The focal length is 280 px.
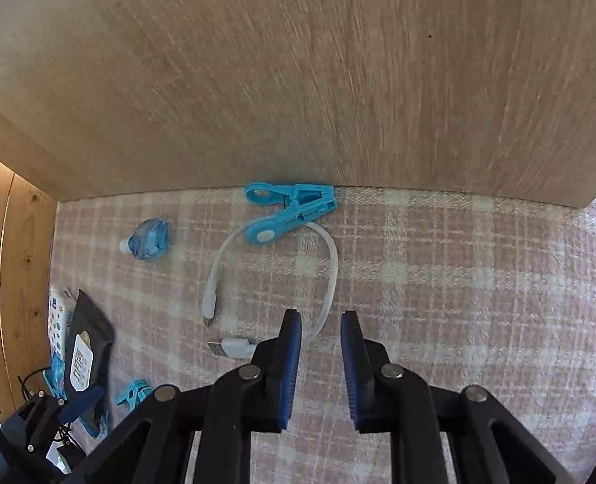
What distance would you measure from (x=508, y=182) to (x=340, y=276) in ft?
0.329

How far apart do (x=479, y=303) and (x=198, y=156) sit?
0.555 feet

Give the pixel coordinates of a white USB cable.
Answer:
[332,279]

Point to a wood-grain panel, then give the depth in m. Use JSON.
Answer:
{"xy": [319, 69], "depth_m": 0.080}

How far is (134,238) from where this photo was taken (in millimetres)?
191

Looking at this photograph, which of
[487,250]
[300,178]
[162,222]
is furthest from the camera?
[162,222]

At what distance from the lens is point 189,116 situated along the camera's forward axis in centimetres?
11.3

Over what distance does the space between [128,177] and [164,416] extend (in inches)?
7.28

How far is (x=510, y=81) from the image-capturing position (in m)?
0.059

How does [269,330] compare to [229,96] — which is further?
[269,330]

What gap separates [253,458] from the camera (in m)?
0.146

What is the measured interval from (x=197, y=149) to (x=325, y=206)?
0.076 m

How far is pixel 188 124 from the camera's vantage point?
0.119 meters

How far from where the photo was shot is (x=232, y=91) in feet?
0.315

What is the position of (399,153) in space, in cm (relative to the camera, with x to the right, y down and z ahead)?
(4.4, -3.9, 11.3)

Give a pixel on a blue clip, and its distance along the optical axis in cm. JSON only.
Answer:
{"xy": [292, 210], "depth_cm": 14.7}

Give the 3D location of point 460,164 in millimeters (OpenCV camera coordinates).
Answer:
(72, -35, 107)

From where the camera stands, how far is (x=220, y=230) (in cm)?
17.6

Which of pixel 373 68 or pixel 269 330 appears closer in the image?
pixel 373 68

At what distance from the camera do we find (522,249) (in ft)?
0.367
